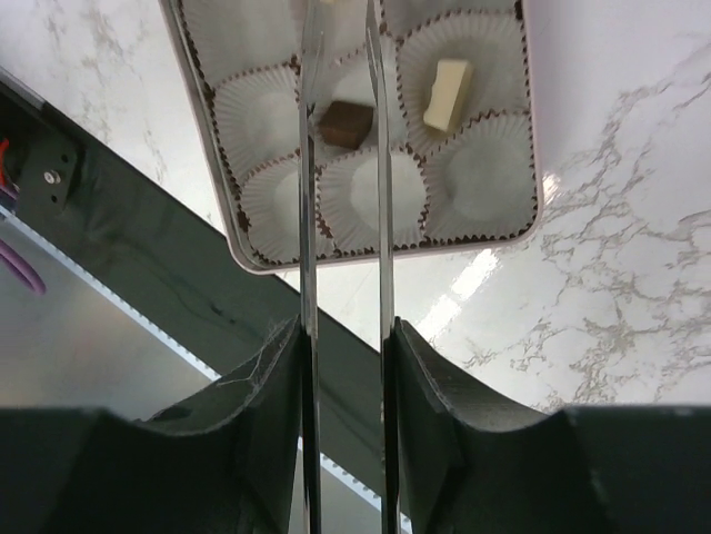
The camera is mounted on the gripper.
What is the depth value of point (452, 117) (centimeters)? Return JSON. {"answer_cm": 23.5}
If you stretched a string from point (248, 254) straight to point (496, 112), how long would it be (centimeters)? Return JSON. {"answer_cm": 16.9}
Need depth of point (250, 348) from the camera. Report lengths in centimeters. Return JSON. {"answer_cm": 36.0}
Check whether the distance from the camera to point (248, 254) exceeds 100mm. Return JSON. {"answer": true}
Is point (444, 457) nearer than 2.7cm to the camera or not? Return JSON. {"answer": false}
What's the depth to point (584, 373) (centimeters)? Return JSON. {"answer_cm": 28.5}
